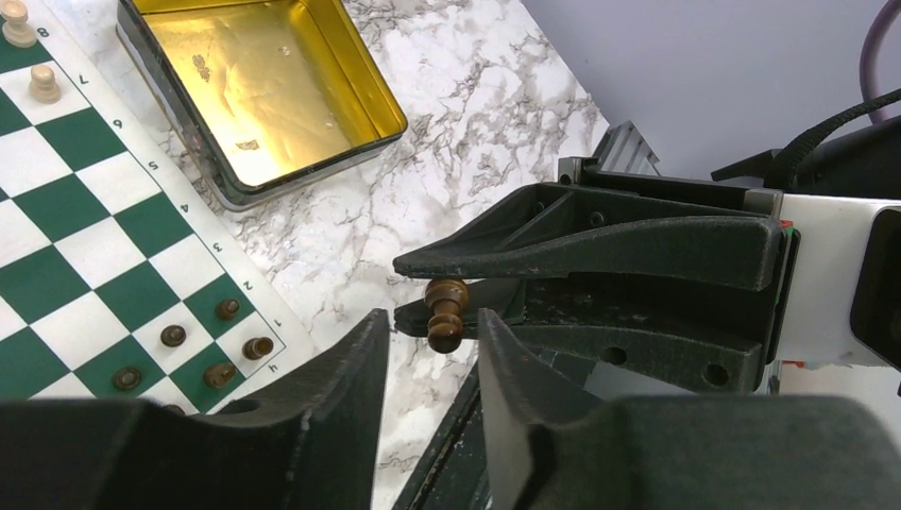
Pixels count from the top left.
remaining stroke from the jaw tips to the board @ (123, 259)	12 centimetres
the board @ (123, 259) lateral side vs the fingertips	left
